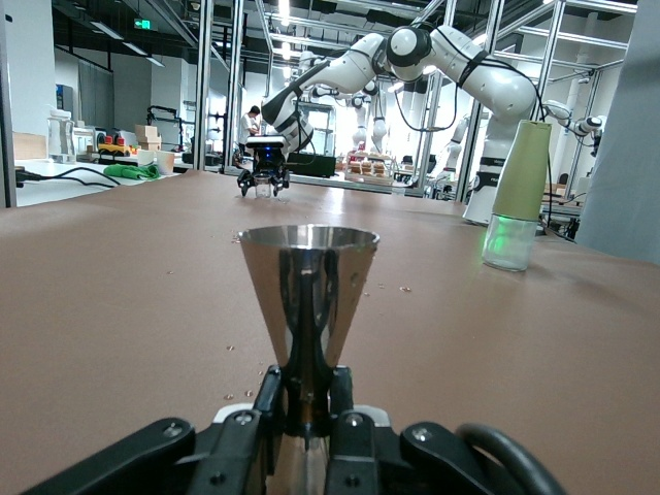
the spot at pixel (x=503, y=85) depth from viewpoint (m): 0.999
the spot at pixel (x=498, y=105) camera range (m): 1.023
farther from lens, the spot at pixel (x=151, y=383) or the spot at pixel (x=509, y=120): spot at pixel (x=509, y=120)
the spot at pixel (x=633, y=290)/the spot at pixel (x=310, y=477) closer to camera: spot at pixel (x=310, y=477)
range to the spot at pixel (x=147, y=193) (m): 0.981
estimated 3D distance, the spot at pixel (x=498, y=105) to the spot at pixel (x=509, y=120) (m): 0.050
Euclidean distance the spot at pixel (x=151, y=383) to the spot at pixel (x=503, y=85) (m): 1.058
